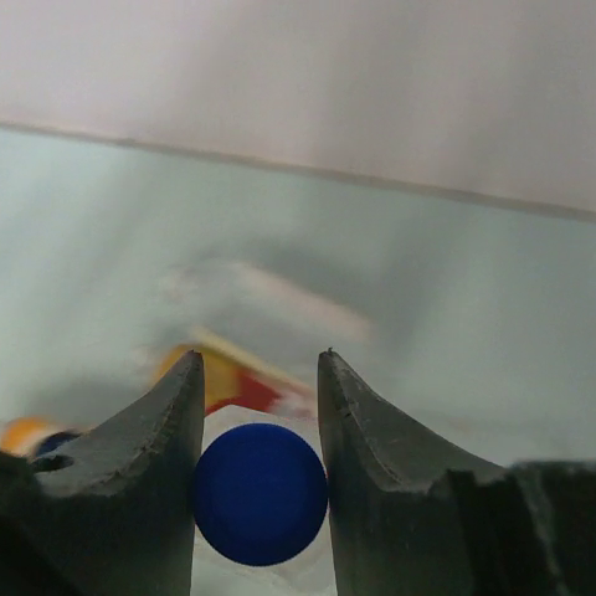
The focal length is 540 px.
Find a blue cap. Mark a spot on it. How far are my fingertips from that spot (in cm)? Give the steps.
Where the fingertips would meet: at (261, 363), depth ≈ 14.9 cm
Blue cap: at (261, 491), depth ≈ 10.9 cm
Ahead = object depth − fingertip depth = 10.9 − 14.9 = -4.0 cm
Right of the fingertips ≈ 0.0 cm
Down from the fingertips ≈ 2.1 cm
Distance = √(ahead² + right² + down²) = √((-4.0)² + 0.0² + 2.1²) = 4.5 cm
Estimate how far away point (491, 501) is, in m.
0.04
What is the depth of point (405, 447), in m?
0.08
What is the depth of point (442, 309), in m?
0.54
